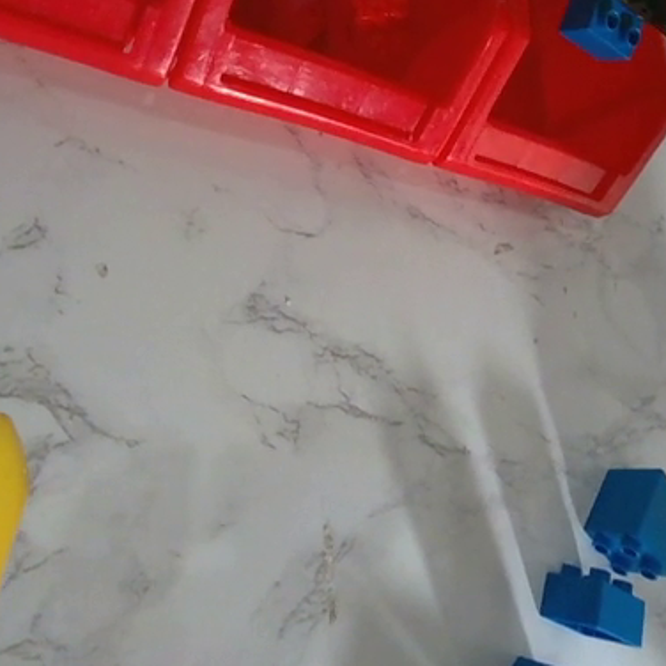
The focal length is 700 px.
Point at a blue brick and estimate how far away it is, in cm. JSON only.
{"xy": [601, 23], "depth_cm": 30.4}
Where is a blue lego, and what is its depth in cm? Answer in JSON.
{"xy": [640, 519], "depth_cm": 32.1}
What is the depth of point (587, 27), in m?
0.305
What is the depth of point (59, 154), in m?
0.244
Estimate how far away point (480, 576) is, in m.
0.298
